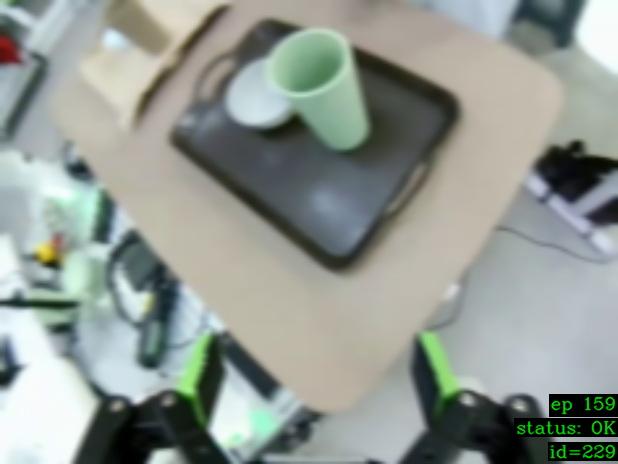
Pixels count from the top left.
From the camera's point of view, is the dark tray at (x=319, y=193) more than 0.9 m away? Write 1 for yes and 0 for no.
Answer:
0
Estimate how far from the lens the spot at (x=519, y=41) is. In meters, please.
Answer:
1.226 m
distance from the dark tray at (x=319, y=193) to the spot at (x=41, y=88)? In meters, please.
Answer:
3.868 m
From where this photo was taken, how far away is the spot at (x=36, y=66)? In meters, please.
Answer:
2.762 m
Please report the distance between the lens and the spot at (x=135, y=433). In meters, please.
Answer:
0.084 m
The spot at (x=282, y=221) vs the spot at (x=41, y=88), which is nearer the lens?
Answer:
the spot at (x=282, y=221)
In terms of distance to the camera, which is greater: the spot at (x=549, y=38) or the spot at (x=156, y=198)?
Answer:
the spot at (x=549, y=38)
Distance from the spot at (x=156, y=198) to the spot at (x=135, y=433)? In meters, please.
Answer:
0.548 m
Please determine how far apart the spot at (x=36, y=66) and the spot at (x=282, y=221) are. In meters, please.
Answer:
4.374 m
